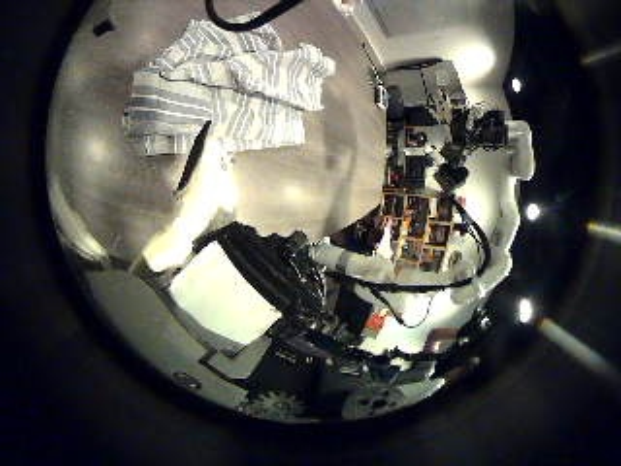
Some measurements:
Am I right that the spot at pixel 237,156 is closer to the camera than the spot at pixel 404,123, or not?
yes
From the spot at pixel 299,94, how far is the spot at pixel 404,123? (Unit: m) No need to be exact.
2.56
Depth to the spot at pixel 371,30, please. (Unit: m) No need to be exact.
1.47
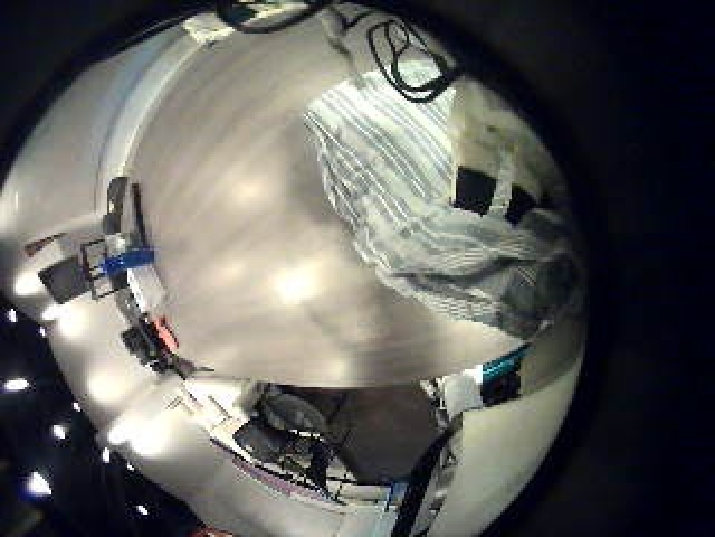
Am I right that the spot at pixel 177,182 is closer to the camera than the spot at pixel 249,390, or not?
yes
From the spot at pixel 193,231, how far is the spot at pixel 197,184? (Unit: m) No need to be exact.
0.13
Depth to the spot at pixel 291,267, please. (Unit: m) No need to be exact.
0.30
